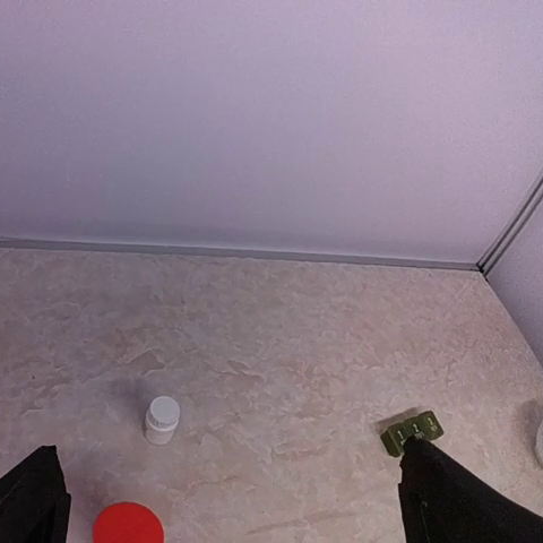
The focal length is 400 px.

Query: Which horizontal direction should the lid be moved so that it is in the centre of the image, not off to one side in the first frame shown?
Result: right
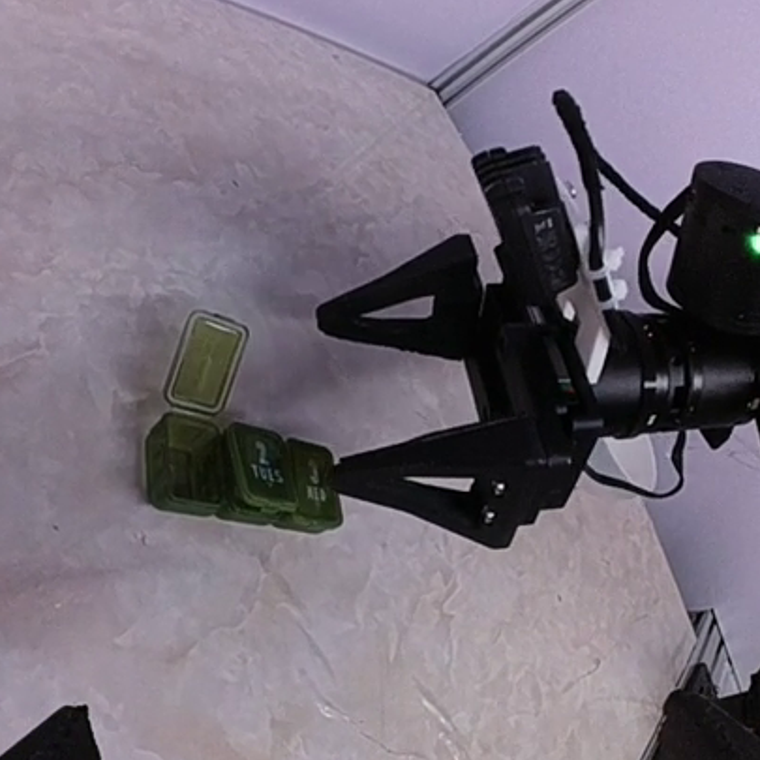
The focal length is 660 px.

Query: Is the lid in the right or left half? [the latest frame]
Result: left
